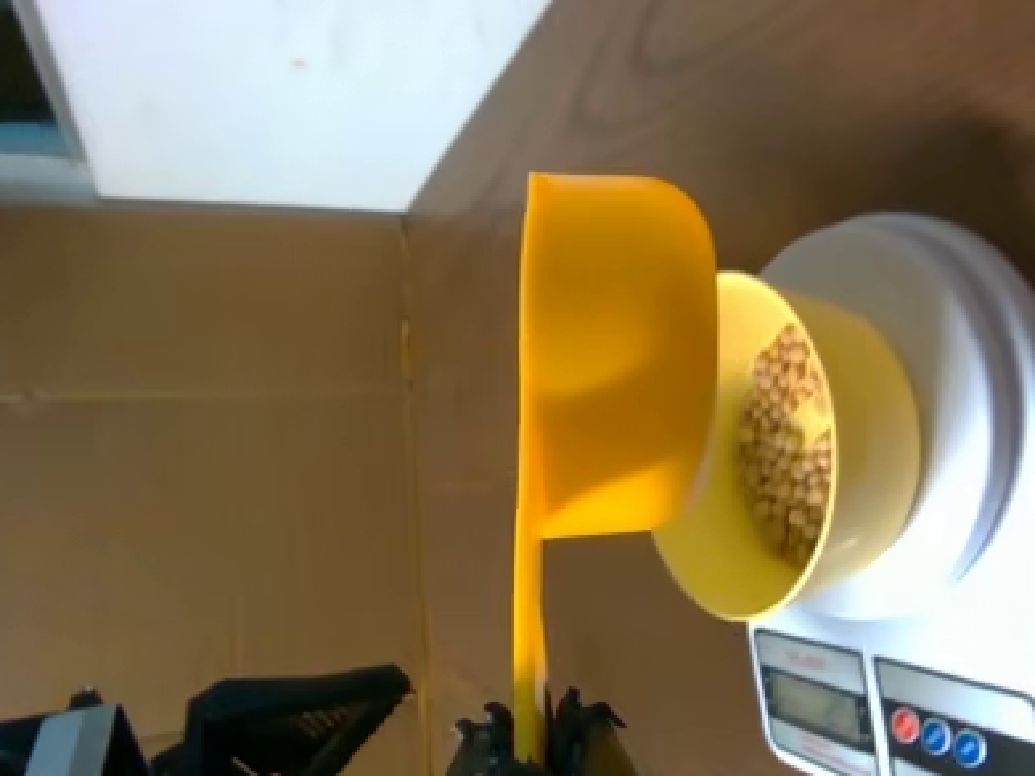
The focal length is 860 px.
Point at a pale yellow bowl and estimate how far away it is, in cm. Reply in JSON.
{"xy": [737, 578], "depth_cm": 32.2}
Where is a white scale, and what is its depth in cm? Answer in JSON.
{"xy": [919, 666], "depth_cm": 29.8}
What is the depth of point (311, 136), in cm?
83.8
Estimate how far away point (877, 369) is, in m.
0.261
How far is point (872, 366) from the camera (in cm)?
26.0
